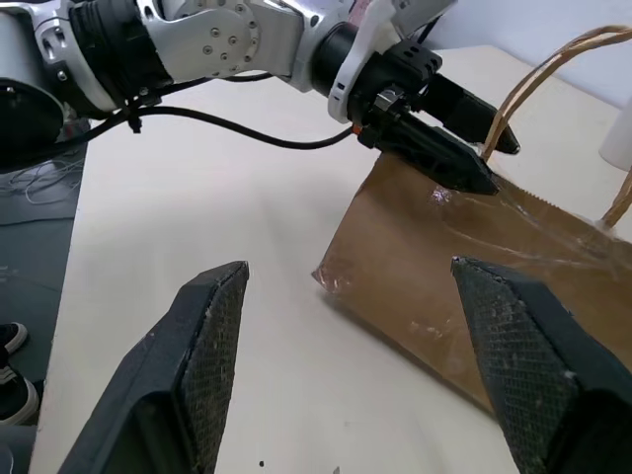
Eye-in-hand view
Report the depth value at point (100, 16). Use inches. It's 8.4 in away.
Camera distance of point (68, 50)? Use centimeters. I'd say 21.5 cm.
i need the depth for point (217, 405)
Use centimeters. Looks like 7.5 cm.
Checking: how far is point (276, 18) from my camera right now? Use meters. 0.229 m, roughly.
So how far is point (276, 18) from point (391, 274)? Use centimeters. approx 17.2 cm
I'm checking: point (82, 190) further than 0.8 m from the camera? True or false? False
